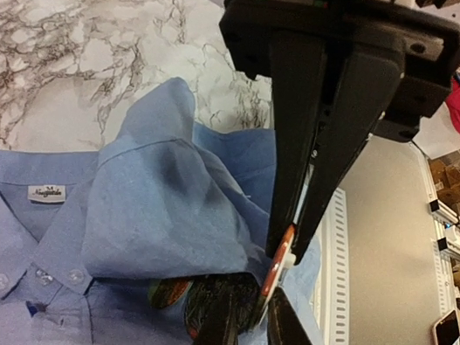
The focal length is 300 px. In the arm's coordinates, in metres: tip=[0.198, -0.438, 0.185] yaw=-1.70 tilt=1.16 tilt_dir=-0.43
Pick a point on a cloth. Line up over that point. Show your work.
Cloth: pixel (155, 208)
Going straight down, the gripper lands at: (135, 313)
Gap right in the picture ≈ -0.031 m, ignoring height (the point only appears right of the landing spot because of the viewpoint)
Gap up in the picture ≈ 0.037 m
Picture right, in the arm's axes = (cos(yaw), sin(yaw)) = (cos(-1.70), sin(-1.70)) = (-0.129, -0.992)
Picture up, in the arm's axes = (-sin(yaw), cos(yaw)) = (0.992, -0.129)
Move = gap right * picture right + gap up * picture up = -0.031 * (-0.129, -0.992) + 0.037 * (0.992, -0.129) = (0.041, 0.026) m
Goal = tip + move = (0.198, -0.438) + (0.041, 0.026) = (0.239, -0.412) m
Distance to move = sqrt(0.041^2 + 0.026^2) = 0.049 m
Lined up before moving (within 0.02 m)? 0.049 >= 0.02, so no
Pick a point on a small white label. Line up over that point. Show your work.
Small white label: pixel (47, 194)
Going straight down, the gripper lands at: (135, 313)
Gap right in the picture ≈ -0.094 m
Gap up in the picture ≈ 0.078 m
Picture right, in the arm's axes = (cos(yaw), sin(yaw)) = (cos(-1.70), sin(-1.70)) = (-0.129, -0.992)
Picture up, in the arm's axes = (-sin(yaw), cos(yaw)) = (0.992, -0.129)
Move = gap right * picture right + gap up * picture up = -0.094 * (-0.129, -0.992) + 0.078 * (0.992, -0.129) = (0.090, 0.083) m
Goal = tip + move = (0.198, -0.438) + (0.090, 0.083) = (0.288, -0.355) m
Distance to move = sqrt(0.090^2 + 0.083^2) = 0.122 m
Lined up before moving (within 0.02 m)? 0.122 >= 0.02, so no
